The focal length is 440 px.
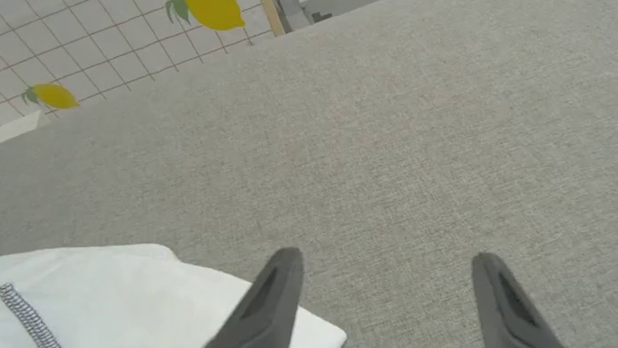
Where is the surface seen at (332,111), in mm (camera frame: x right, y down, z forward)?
(16, -40, 292)

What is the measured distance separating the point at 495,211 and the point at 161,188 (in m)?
0.195

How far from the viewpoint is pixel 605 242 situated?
183 millimetres

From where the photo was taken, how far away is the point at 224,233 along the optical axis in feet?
0.793

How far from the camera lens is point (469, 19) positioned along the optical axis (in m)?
0.329

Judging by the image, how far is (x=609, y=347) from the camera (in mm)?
154

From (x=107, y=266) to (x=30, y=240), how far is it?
8.6 centimetres

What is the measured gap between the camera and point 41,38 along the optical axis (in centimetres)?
81.2

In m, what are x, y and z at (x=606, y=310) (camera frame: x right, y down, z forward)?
(0.124, 0.057, 0.163)

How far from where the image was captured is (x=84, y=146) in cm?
34.3

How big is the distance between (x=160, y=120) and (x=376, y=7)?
19.8cm

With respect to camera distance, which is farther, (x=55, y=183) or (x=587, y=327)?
(x=55, y=183)

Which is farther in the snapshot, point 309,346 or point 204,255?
point 204,255

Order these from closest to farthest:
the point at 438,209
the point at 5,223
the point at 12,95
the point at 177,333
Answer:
the point at 177,333, the point at 438,209, the point at 5,223, the point at 12,95

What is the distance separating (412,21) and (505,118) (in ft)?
0.443

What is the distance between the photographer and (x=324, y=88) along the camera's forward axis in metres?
0.312

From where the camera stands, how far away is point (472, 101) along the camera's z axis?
26.5cm

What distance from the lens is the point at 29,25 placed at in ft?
2.612

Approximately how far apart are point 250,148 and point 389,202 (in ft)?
0.334

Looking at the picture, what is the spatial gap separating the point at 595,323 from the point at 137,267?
0.683ft

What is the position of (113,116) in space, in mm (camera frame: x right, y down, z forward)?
(-146, -42, 360)

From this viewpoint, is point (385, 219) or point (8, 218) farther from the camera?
point (8, 218)

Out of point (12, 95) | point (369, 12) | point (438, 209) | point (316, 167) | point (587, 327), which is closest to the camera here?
point (587, 327)
